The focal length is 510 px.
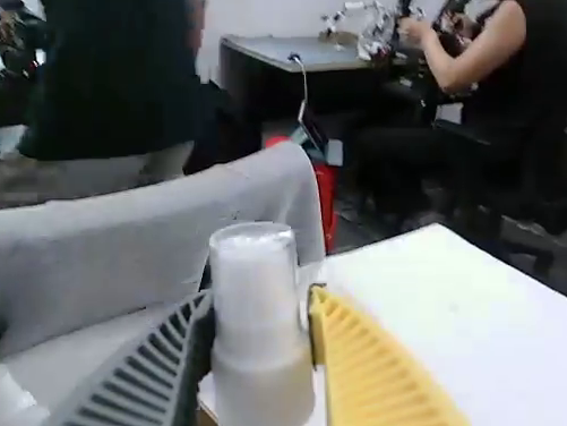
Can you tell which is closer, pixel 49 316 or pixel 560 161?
pixel 49 316

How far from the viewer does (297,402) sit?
0.121 m

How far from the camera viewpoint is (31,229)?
43.8 cm

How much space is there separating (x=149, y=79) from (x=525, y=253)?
159.4 centimetres

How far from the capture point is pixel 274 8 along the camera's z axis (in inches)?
114.26

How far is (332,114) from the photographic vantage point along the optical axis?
2135 mm

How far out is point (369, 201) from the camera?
1969 mm

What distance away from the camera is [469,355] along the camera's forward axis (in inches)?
22.01

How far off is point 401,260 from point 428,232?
0.094 meters

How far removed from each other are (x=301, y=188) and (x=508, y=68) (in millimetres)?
1092

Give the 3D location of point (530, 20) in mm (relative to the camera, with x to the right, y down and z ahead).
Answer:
(653, -508, 1352)

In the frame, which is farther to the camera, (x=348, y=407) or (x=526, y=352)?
(x=526, y=352)

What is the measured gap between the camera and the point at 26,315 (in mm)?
487

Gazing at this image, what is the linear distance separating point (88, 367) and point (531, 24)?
1362 mm

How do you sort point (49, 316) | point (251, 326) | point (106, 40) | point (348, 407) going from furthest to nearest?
1. point (106, 40)
2. point (49, 316)
3. point (251, 326)
4. point (348, 407)

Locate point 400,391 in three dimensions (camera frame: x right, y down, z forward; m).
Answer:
(0.020, 0.031, 0.091)

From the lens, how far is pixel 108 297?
522 mm

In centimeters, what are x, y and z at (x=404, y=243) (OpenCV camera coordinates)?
(17.7, 4.4, 75.1)

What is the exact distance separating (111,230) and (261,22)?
2663mm

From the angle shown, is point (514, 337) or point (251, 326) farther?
point (514, 337)

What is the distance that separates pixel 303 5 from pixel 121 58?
2449 millimetres

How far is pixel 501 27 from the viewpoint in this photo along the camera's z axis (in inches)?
53.75

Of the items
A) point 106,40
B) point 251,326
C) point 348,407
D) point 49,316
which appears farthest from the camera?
point 106,40
